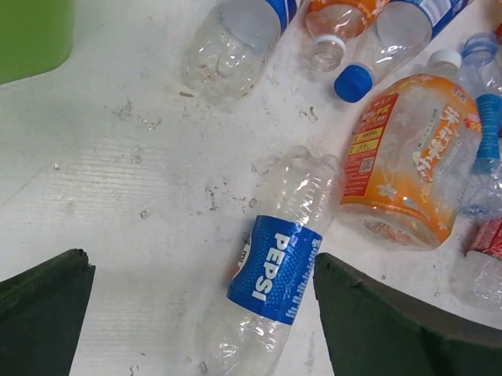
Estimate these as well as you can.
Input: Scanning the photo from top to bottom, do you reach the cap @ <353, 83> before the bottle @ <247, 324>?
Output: yes
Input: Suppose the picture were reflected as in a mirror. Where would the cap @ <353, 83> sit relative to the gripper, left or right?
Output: left
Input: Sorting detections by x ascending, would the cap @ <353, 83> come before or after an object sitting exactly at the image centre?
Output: after
